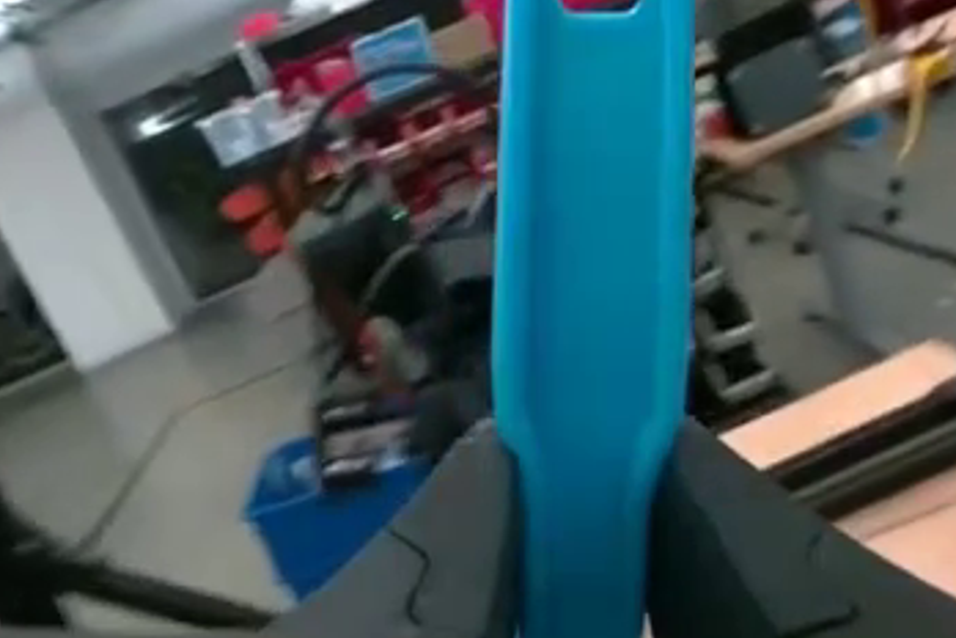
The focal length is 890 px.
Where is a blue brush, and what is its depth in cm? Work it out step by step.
Location: (594, 78)
Edges: (498, 291), (688, 296)
Span in the image = sqrt((688 - 498)^2 + (296 - 291)^2) = 190 px
Physical span: about 1.9 cm
Depth = focal length * physical span / span in the image = 890 * 1.9 / 190 = 8.9 cm
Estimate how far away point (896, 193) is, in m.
3.600
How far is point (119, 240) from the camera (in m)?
5.248
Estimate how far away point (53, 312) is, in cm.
525.4
